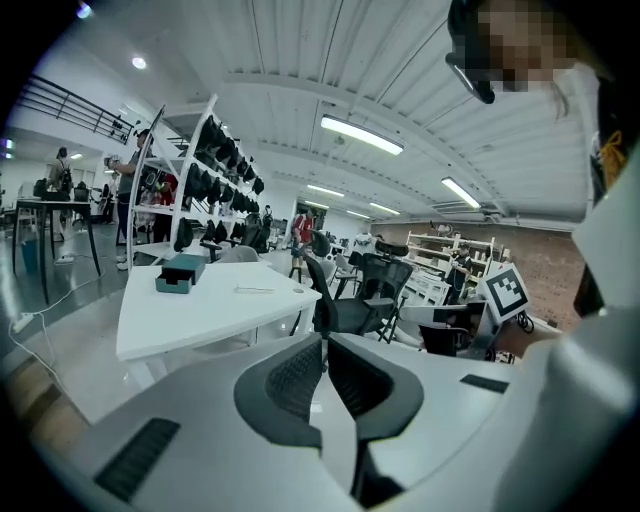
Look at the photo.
Find the white table. Give the pixel, then the depth in m.
Answer: column 199, row 314, 0.38 m
